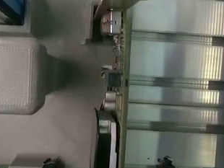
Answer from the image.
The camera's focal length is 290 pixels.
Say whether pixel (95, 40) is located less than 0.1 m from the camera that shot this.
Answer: No.
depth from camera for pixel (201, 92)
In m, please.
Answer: 0.258
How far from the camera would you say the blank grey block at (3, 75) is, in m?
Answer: 0.101
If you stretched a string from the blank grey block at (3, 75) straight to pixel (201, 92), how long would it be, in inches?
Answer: 7.8
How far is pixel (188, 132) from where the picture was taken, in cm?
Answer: 25.9
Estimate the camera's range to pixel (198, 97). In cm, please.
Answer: 25.8
